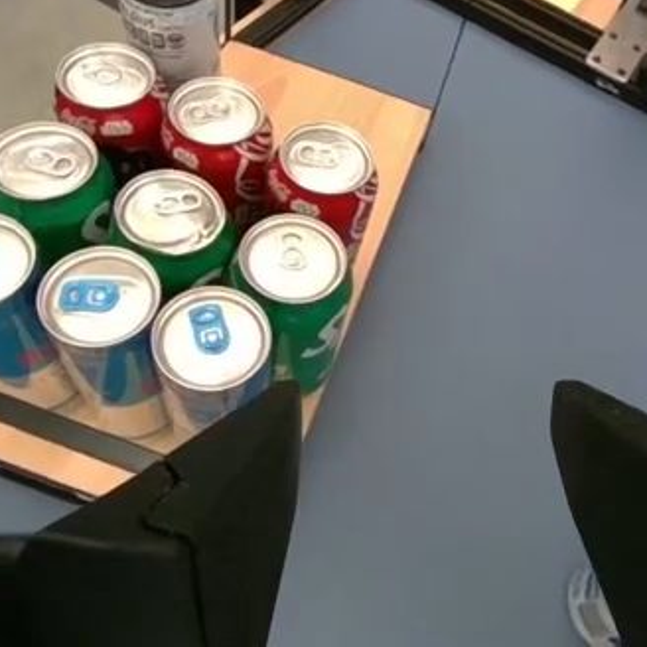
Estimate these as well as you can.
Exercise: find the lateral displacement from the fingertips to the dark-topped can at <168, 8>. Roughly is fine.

Best guess: 12 centimetres to the left.

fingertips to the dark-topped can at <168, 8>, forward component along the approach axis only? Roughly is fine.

30 centimetres.

